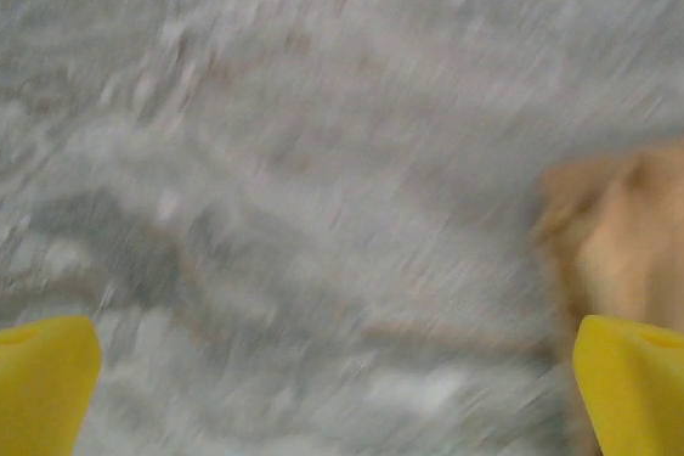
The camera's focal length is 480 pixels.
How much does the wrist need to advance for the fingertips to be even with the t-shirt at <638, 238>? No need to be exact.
Projected onto the approach axis, the distance from the fingertips to the t-shirt at <638, 238> comes to 9 centimeters.
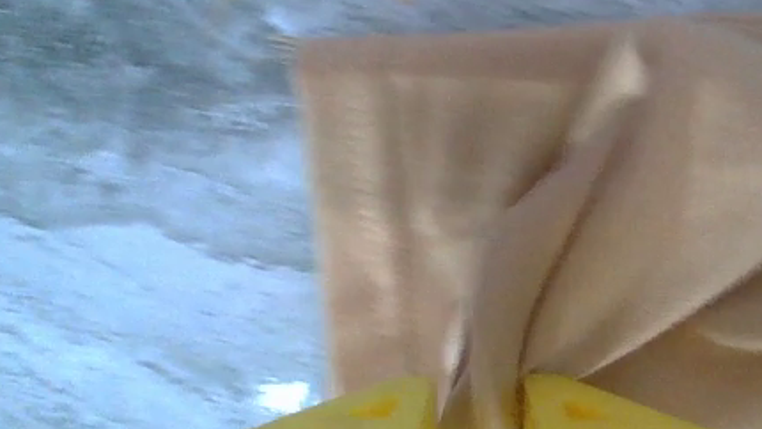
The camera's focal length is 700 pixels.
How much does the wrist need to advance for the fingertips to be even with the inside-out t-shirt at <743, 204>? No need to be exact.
Projected onto the approach axis, the distance from the fingertips to the inside-out t-shirt at <743, 204> comes to 3 centimeters.
